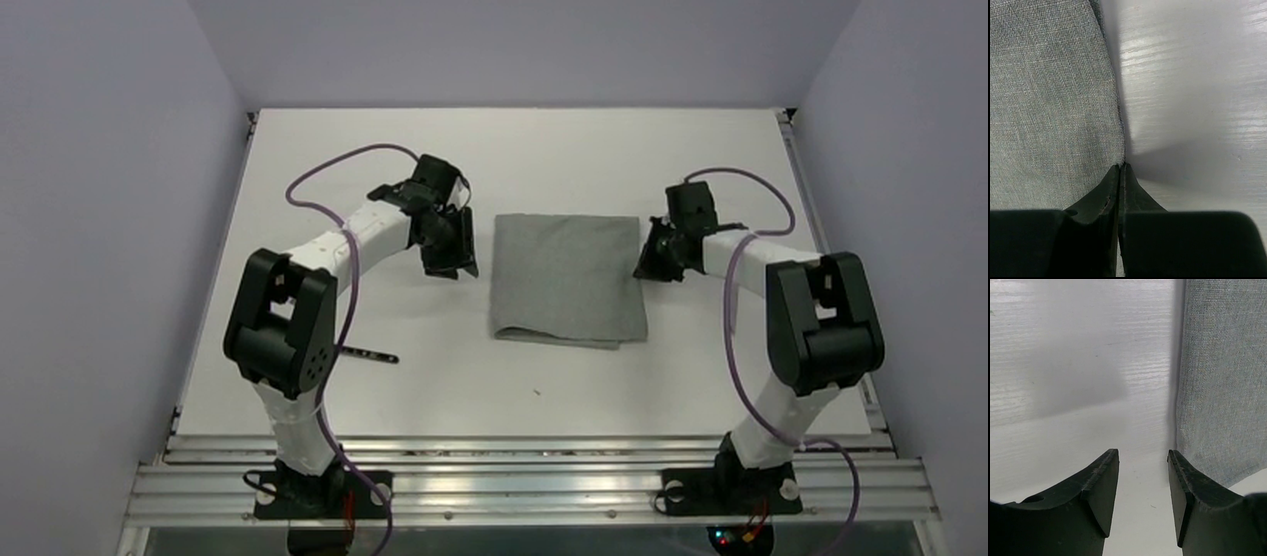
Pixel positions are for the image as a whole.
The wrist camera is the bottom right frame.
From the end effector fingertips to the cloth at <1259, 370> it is 0.13 metres.
